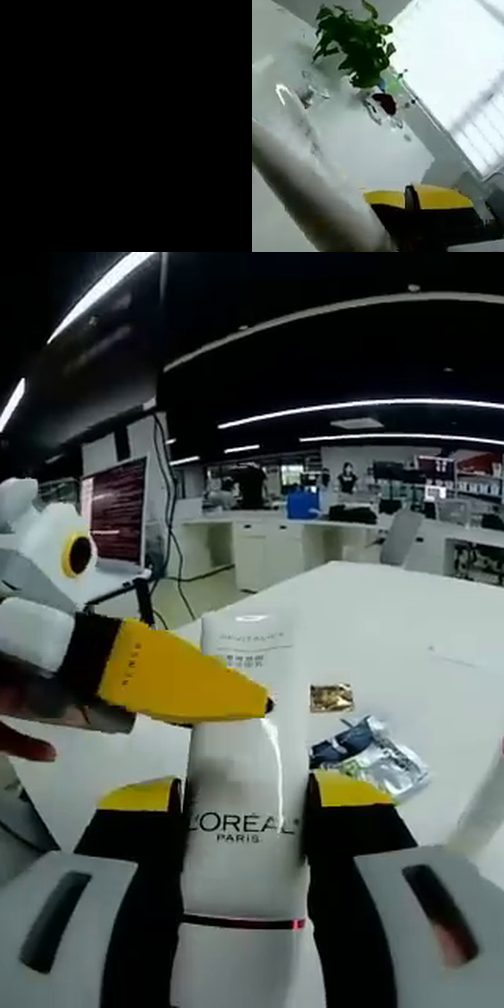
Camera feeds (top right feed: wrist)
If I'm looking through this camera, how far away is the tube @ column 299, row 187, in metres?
About 0.09 m
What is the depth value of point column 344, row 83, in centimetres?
About 125 cm
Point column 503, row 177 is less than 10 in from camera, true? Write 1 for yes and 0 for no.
1
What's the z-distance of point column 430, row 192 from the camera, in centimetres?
About 11 cm
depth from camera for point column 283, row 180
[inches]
About 4 in
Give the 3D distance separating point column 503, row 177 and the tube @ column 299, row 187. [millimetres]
About 169 mm
